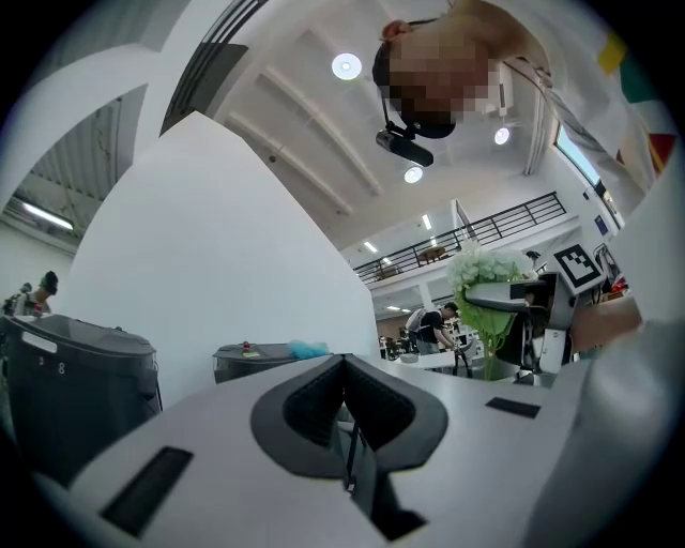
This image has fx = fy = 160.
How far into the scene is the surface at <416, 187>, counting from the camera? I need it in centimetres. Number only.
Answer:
494.0
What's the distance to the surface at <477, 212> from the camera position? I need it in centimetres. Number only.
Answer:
389.7
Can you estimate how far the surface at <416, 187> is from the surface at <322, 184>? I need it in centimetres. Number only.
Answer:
325.6
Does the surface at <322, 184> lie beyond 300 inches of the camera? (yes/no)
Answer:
no
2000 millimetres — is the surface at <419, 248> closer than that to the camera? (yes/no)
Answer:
no
